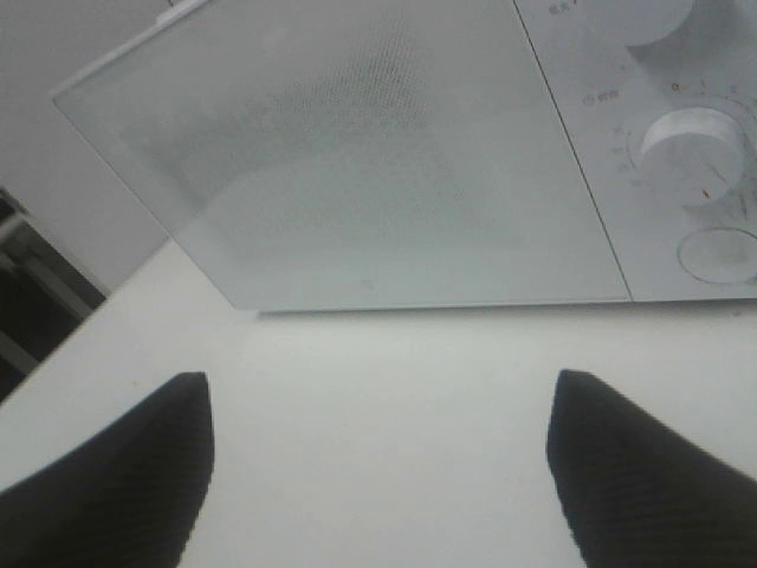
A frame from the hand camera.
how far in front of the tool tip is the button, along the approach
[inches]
6.1 inches along the approach axis.
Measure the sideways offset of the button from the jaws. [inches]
6.4 inches to the right to line up with the button.
